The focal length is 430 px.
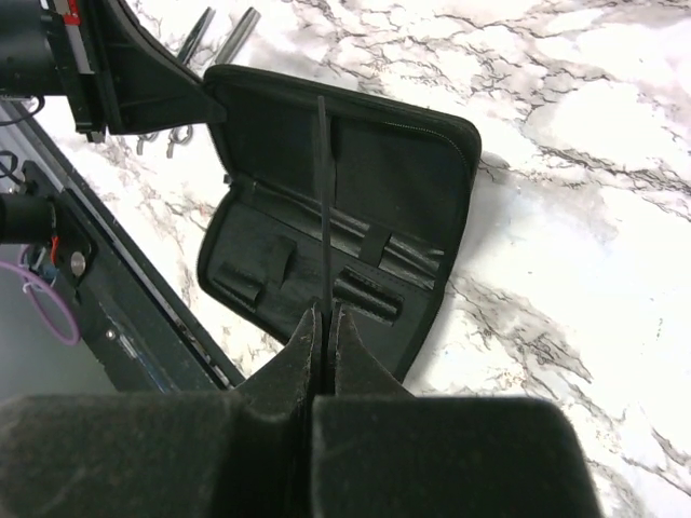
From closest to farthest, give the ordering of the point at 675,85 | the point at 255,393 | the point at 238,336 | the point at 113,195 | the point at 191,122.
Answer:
the point at 255,393, the point at 675,85, the point at 191,122, the point at 238,336, the point at 113,195

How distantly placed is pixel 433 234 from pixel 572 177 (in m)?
0.09

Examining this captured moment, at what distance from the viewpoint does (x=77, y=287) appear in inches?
20.81

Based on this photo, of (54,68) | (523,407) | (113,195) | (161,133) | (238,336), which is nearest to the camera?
(523,407)

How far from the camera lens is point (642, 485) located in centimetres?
24.6

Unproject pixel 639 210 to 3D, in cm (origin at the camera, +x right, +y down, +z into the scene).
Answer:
(16.8, -2.9, 24.2)

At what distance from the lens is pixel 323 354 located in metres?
0.10

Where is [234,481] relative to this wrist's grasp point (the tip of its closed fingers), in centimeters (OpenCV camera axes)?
(-0.5, 0.1, -10.9)

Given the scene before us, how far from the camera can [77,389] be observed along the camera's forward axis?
1.758 ft

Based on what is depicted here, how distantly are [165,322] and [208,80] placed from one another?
0.857 feet

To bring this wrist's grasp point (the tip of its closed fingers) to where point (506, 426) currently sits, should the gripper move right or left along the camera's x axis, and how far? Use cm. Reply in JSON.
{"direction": "right", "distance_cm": 1.8}

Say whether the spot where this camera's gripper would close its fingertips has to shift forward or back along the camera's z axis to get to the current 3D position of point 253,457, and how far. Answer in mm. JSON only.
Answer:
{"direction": "back", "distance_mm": 103}

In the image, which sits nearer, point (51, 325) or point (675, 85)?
point (675, 85)

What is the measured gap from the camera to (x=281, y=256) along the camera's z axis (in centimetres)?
36.1

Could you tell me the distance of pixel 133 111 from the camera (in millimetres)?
305

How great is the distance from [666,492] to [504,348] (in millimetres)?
116

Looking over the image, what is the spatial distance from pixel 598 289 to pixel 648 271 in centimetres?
2.7

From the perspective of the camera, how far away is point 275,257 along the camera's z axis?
1.193ft

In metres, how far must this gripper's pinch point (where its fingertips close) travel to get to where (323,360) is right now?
0.05

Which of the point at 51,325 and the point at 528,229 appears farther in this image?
the point at 51,325

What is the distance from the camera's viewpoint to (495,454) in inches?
1.23

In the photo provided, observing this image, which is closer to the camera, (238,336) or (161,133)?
(238,336)

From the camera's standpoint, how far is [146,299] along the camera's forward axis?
0.47m

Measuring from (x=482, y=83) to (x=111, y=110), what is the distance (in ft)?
0.83

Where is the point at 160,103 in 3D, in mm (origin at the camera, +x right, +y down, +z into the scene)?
(-139, -117, 311)

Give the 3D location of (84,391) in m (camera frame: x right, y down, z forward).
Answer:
(-0.332, 0.163, 0.528)

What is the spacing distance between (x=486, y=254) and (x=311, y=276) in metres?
0.14
